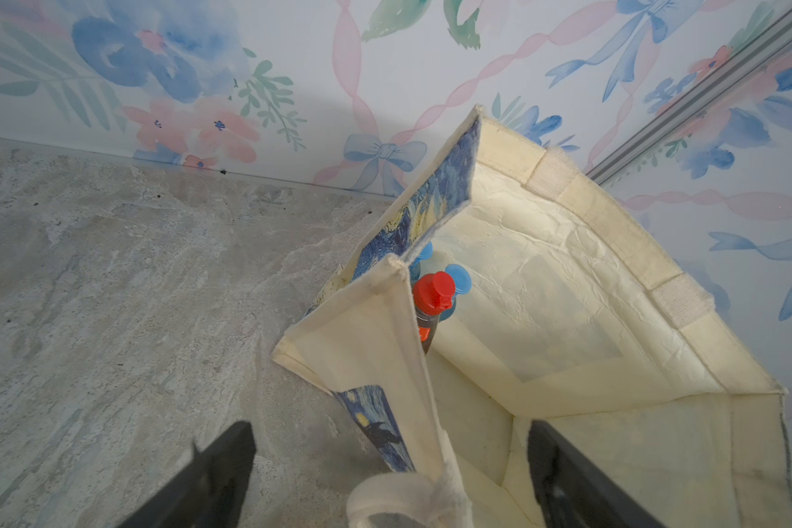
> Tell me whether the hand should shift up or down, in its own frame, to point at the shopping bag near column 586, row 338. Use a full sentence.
In the tool frame, the vertical direction toward the shopping bag near column 586, row 338 is down.
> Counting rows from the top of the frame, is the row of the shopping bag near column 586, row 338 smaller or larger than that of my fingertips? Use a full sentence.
The row number is smaller for the shopping bag near column 586, row 338.
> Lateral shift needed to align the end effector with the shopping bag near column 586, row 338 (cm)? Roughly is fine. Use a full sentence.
The left/right gap between the gripper fingers and the shopping bag near column 586, row 338 measures 22 cm right.
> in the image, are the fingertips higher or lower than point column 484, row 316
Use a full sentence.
The fingertips are lower in the image.
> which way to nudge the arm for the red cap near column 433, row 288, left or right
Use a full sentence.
To line up with the red cap near column 433, row 288, the gripper must shift right.
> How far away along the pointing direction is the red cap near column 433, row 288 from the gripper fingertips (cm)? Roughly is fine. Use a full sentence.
Measured along the approach axis, the fingertips are short of the red cap near column 433, row 288 by 14 cm.
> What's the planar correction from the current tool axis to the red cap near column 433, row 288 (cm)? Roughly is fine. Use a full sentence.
To line the gripper up with the red cap near column 433, row 288 in its own frame, it should move 3 cm right and 4 cm down.
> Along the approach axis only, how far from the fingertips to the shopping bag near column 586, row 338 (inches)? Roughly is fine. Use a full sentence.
The approach depth from the fingertips to the shopping bag near column 586, row 338 is about 8 in.
